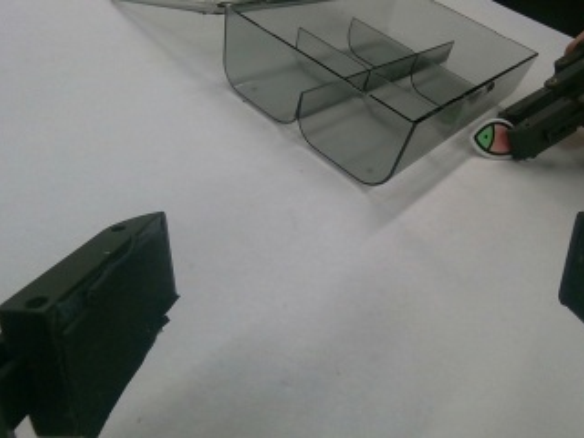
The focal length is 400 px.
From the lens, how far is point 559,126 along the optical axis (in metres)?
0.223

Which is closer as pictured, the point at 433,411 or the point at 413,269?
the point at 433,411

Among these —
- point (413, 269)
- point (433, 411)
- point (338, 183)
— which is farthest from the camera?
point (338, 183)

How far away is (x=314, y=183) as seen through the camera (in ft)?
0.626

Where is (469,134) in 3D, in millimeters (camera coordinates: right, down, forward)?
(119, -57, 255)

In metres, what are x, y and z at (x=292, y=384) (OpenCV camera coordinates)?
(0.000, 0.051, 0.123)

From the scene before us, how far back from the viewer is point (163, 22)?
11.00 inches

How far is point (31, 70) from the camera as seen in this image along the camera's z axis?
0.212 metres

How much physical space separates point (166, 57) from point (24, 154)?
110 millimetres

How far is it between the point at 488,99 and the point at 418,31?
0.113 m

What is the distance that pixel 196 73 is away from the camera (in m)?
0.240

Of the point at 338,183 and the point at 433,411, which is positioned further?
the point at 338,183

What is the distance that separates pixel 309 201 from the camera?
181 mm

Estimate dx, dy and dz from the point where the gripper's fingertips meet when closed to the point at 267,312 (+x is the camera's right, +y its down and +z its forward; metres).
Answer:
(-0.028, 0.026, 0.027)

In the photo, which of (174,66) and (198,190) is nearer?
(198,190)

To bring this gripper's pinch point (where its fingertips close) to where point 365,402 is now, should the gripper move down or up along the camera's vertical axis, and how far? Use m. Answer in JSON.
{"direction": "down", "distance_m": 0.051}

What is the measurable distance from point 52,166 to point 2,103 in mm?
52

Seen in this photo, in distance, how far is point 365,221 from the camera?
179mm

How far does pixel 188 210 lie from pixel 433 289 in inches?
4.14

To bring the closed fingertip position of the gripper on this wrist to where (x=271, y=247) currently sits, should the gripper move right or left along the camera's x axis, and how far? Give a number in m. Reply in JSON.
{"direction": "left", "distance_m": 0.028}

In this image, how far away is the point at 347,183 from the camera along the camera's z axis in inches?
7.69

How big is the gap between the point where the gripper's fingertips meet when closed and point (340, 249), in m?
0.054

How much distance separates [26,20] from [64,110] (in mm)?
97

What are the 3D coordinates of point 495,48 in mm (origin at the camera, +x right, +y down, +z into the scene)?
(151, -127, 280)

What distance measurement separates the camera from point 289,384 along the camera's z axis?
0.402ft

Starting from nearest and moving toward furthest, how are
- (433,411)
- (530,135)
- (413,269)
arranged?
(433,411) → (413,269) → (530,135)

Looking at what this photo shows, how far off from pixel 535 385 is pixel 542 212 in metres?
0.111
